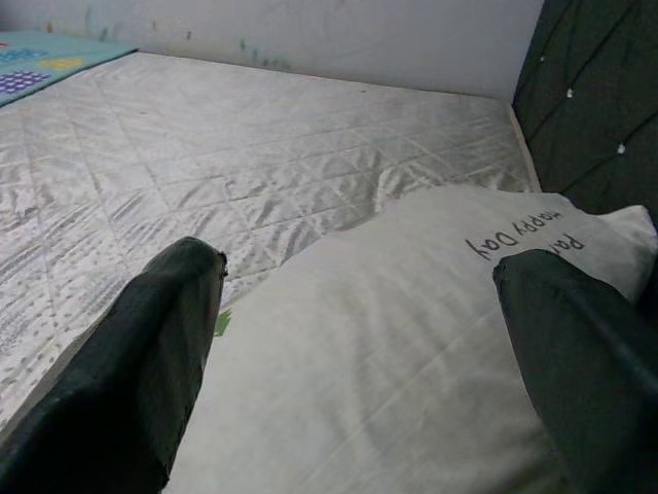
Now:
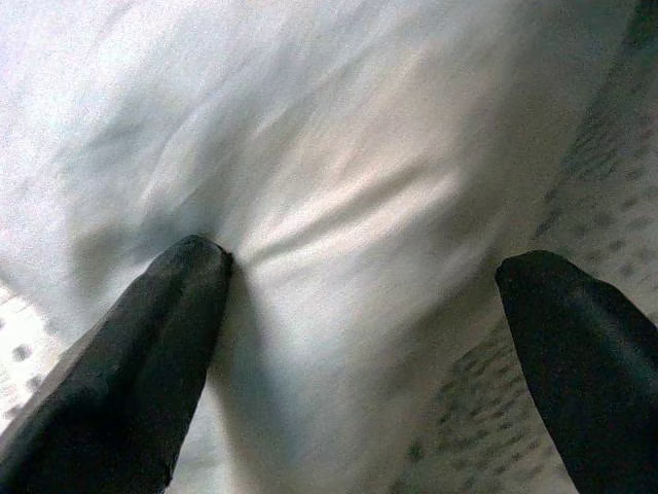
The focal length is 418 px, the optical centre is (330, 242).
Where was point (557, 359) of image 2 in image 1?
on the gripper
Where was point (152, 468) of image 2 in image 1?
on the gripper
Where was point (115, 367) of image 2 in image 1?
on the gripper
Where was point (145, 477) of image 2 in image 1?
on the gripper
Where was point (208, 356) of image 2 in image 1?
on the gripper
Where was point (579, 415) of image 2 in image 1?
on the gripper
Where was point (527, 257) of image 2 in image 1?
on the gripper
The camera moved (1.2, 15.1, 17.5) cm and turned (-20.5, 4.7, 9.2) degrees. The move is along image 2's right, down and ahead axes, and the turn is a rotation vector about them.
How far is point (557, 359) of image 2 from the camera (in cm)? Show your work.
Same point in image 1: it moves with the camera, so can't triangulate
Depth by eye ≈ 7.6 cm
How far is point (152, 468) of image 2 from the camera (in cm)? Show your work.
Same point in image 1: it moves with the camera, so can't triangulate
Depth by eye ≈ 6.5 cm
